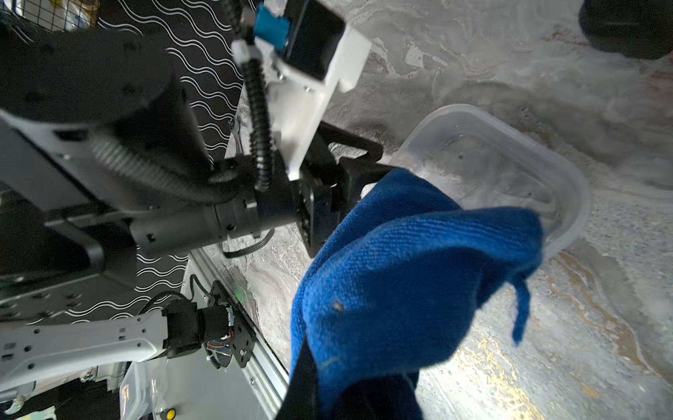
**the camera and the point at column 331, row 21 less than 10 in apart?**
yes

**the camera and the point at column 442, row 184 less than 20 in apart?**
yes

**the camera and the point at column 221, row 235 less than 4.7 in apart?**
no

